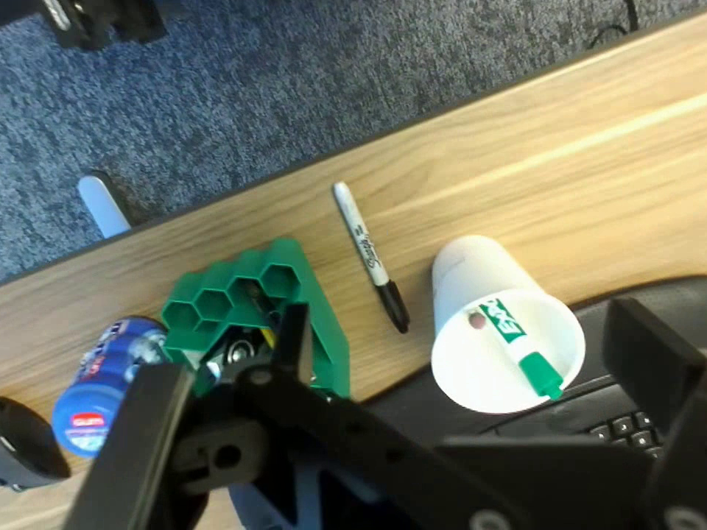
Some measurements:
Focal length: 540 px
estimated depth of the spot at pixel (18,218) = 49.1 inches
the spot at pixel (138,94) observed depth = 44.2 inches
camera depth of the spot at pixel (73,367) = 18.5 inches
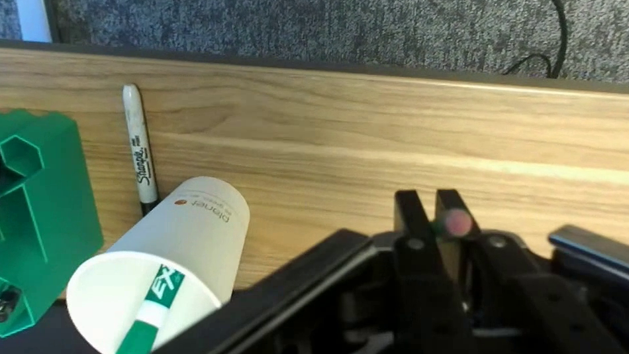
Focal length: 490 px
estimated depth of the spot at pixel (155,44) = 45.0 inches
the spot at pixel (115,8) observed depth = 44.1 inches
camera depth of the spot at pixel (421,85) = 11.7 inches
